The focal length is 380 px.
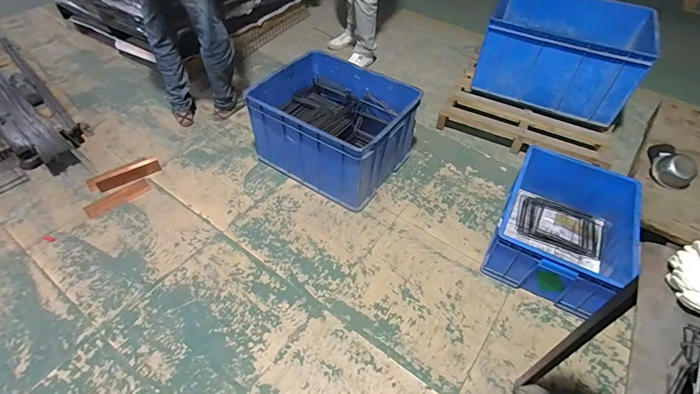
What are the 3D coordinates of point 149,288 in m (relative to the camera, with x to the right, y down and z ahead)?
(-0.690, 0.313, 1.311)

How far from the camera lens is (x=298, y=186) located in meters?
1.662

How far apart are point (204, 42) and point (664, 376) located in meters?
1.703

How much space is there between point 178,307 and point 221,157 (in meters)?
0.738

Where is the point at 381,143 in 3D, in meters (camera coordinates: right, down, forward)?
(0.118, -0.199, 1.406)

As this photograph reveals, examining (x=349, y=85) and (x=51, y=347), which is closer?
(x=51, y=347)

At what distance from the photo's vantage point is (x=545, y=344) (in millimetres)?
1222

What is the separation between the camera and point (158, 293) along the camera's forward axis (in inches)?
51.32

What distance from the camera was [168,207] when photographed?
1.565 metres

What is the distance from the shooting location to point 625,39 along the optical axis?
1.928 meters

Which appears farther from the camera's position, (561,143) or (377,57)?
(377,57)

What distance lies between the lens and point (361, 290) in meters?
1.335

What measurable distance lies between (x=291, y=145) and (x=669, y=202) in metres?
1.513

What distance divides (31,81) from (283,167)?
1.334 m

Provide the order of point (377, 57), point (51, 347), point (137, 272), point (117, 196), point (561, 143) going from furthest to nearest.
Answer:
point (377, 57), point (561, 143), point (117, 196), point (137, 272), point (51, 347)

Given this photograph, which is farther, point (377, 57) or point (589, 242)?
point (377, 57)

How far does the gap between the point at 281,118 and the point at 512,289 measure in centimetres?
106.2

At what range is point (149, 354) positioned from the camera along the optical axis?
1.170 metres

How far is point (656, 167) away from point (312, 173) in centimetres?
144.0

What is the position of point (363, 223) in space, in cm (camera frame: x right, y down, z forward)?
(5.6, 10.6, 153.2)

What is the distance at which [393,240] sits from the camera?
4.865ft

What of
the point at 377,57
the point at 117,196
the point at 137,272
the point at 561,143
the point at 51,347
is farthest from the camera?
the point at 377,57

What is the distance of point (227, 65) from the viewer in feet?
5.515
